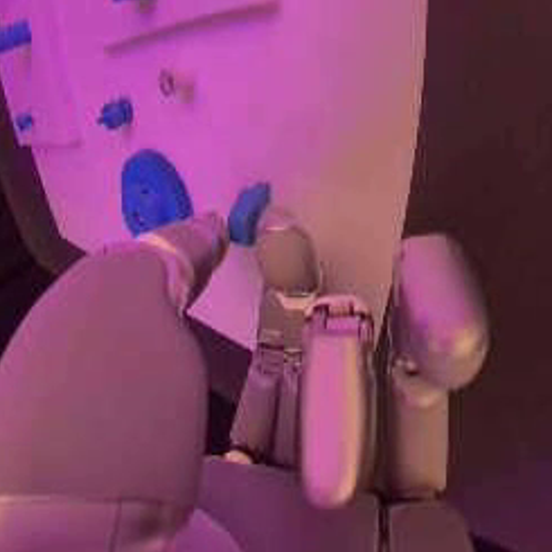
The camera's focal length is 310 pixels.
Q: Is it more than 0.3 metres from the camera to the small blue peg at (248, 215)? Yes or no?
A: no
